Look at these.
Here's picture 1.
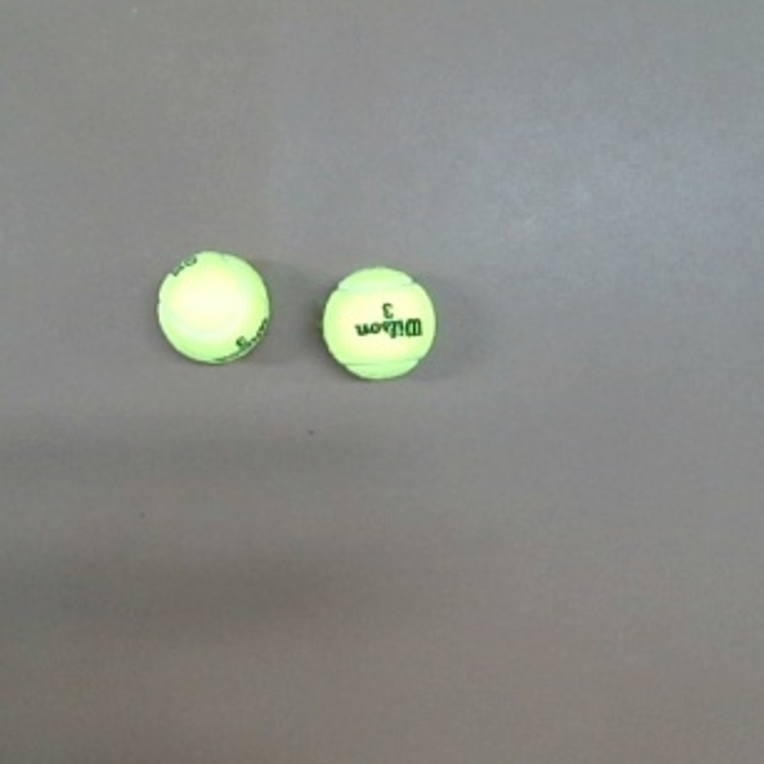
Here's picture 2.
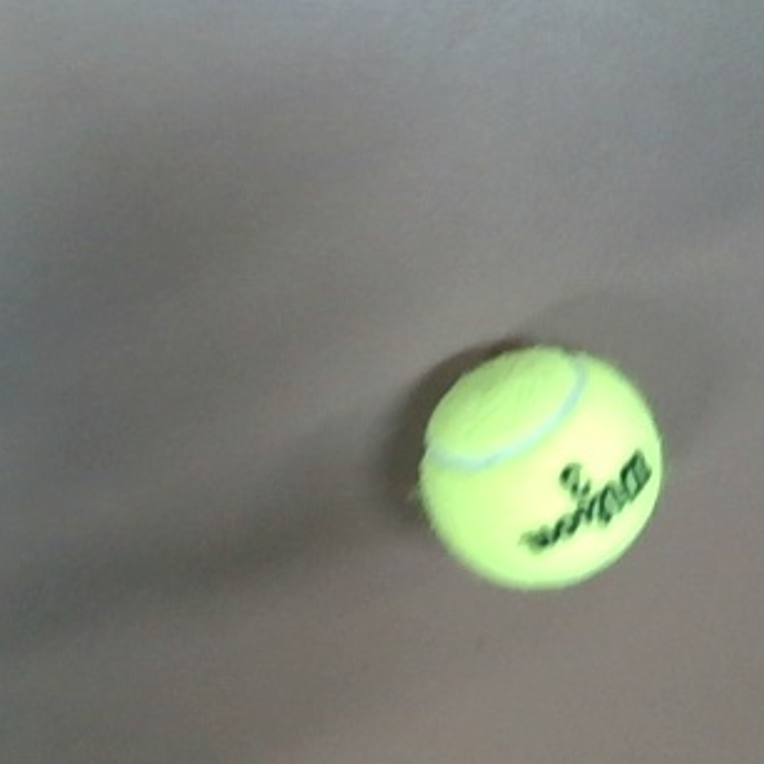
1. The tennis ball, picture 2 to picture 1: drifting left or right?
left
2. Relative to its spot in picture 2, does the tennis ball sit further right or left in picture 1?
left
